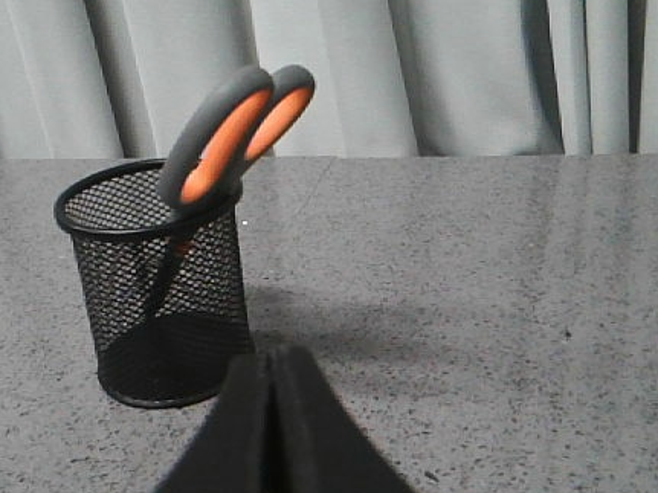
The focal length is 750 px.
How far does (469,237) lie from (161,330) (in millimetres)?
231

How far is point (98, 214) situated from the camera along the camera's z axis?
0.38 metres

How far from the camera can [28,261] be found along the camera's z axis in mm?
523

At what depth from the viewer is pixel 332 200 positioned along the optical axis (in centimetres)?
56.9

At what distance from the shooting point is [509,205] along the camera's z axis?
1.750 feet

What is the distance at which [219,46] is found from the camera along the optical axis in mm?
662

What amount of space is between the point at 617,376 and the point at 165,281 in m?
0.21

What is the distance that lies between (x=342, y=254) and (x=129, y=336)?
0.599 ft

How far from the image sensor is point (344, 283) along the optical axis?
0.46 metres

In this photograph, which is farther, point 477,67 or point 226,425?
point 477,67

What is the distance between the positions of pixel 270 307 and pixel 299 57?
0.924ft

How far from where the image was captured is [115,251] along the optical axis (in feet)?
1.05

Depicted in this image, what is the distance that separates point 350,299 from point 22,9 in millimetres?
448

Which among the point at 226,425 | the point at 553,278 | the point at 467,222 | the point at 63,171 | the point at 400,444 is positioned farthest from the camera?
the point at 63,171

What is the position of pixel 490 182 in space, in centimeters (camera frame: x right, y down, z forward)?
(12.1, -4.8, 57.0)

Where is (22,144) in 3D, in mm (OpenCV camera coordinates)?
(-326, -108, 773)

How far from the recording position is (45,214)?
60.0 centimetres

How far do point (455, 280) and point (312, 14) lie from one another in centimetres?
28.3

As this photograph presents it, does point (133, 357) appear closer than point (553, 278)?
Yes

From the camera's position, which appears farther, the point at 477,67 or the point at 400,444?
the point at 477,67

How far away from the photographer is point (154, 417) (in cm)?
35.7

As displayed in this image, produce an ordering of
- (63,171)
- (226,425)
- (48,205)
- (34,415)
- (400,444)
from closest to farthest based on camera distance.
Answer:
(226,425) → (400,444) → (34,415) → (48,205) → (63,171)

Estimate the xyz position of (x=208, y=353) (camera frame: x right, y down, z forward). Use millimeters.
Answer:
(-58, 51, 359)
